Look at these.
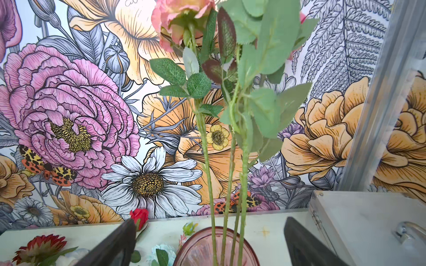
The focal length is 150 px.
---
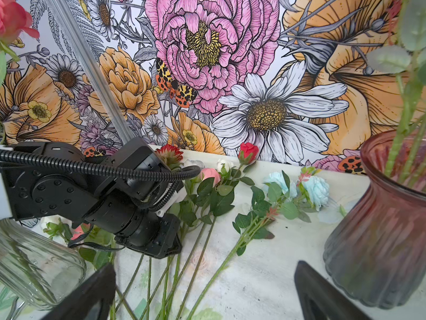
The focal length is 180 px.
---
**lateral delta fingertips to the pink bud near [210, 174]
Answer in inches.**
0.5 inches to the right.

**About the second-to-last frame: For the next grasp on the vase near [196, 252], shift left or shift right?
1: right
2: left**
2

